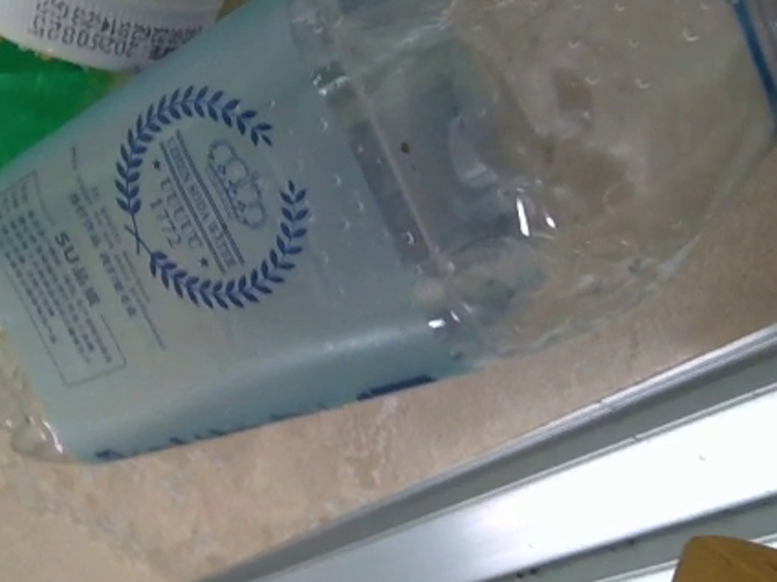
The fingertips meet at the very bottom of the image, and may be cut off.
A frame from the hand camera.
in the cam frame, jaws up or down toward the pale blue label at (206, 266) Up
How far ahead along the tool axis is the aluminium rail at (569, 498) from the TCP? 4.1cm
Checking alignment with the pale blue label at (206, 266): does the arm go left or right? Left
State the lateral offset of the aluminium rail at (569, 498) with respect to the gripper tips. Right: 5.0cm
Would the gripper still be short of the pale blue label at (206, 266) after advancing 3.4cm in the direction it points? Answer yes or no. No
